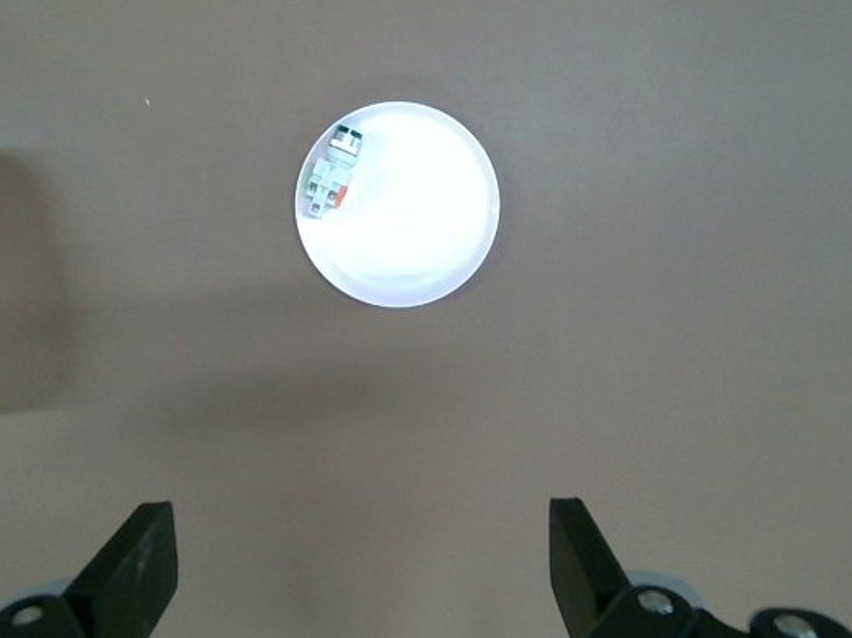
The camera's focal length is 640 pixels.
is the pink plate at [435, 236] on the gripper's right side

Yes

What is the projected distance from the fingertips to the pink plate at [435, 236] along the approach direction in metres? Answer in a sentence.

Along where the gripper points, the separation between its tips and the pink plate at [435, 236] is 0.431 m.

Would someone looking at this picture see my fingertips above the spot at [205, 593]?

Yes.

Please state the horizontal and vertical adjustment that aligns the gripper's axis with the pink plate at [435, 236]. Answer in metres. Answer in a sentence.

The gripper should go 0.044 m to the right and 0.051 m up.

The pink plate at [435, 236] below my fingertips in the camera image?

No.

